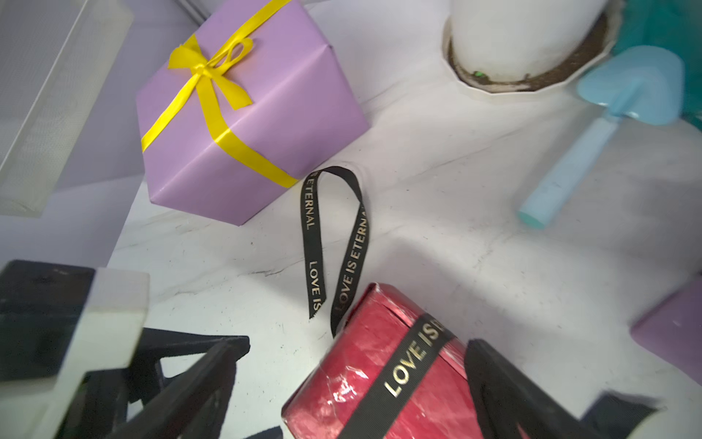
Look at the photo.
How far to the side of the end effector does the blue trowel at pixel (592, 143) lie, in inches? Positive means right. +8.4
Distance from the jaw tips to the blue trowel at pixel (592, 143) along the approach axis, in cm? 15.6
